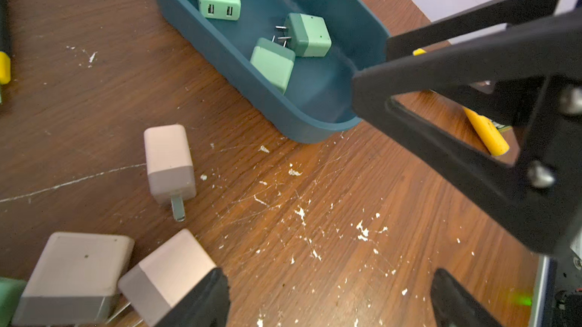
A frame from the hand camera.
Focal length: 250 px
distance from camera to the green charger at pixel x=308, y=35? About 29 centimeters
